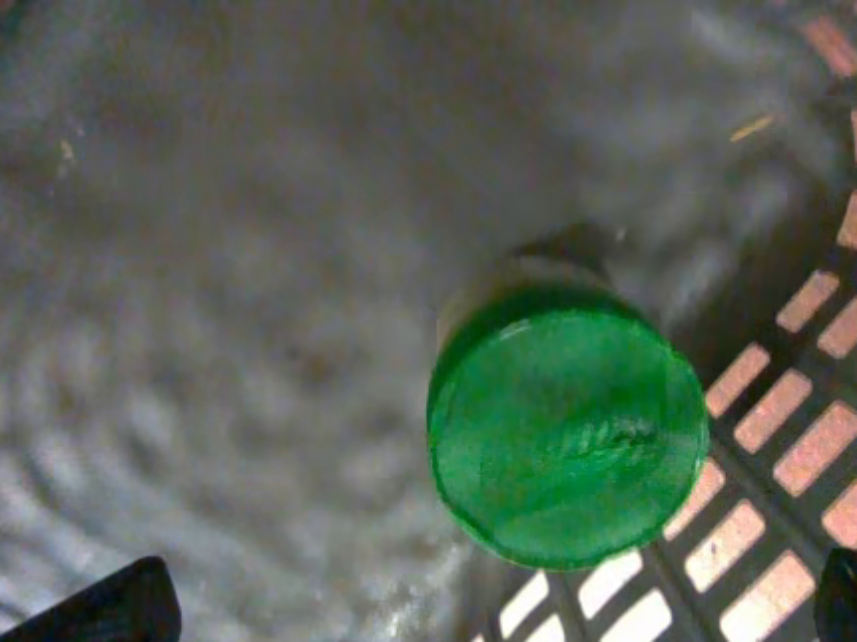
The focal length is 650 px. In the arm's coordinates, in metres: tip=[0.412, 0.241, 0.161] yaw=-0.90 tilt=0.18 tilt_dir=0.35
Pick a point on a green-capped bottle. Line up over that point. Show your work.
Green-capped bottle: pixel (565, 423)
Where the gripper would land: (485, 445)
Error right in the image ~ 0.018 m
Error up in the image ~ 0.005 m
Image right, in the arm's axes = (cos(yaw), sin(yaw)) = (cos(-0.90), sin(-0.90)) = (0.622, -0.783)
Image up, in the arm's axes = (-sin(yaw), cos(yaw)) = (0.783, 0.622)
Move = error right * image right + error up * image up = 0.018 * (0.622, -0.783) + 0.005 * (0.783, 0.622) = (0.015, -0.011) m
Target = tip + move = (0.412, 0.241) + (0.015, -0.011) = (0.427, 0.230) m
Distance to move = sqrt(0.015**2 + (-0.011)**2) = 0.019 m
Already lined up (within 0.02 m)? 0.019 < 0.02, so yes
